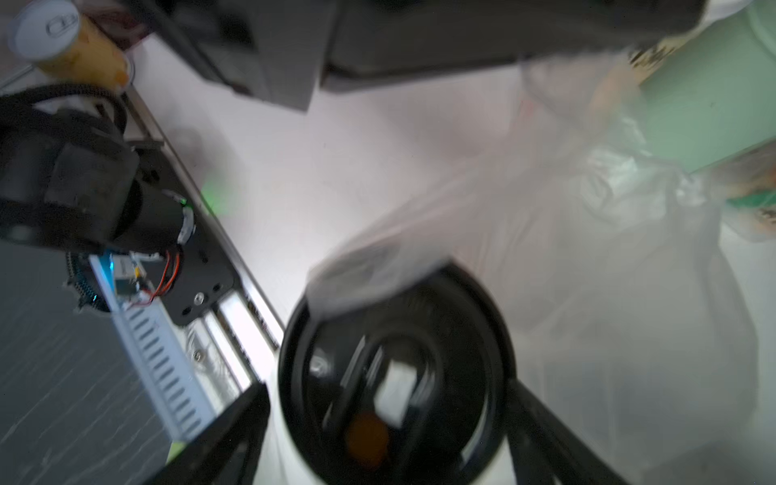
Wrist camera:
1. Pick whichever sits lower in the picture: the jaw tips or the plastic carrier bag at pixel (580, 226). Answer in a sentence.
The jaw tips are lower in the picture.
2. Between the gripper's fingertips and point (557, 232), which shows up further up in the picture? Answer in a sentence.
In the picture, point (557, 232) appears further up.
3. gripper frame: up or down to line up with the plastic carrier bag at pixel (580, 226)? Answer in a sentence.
The gripper should go down.
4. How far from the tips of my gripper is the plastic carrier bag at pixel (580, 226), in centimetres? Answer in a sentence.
Distance is 28.8 cm.
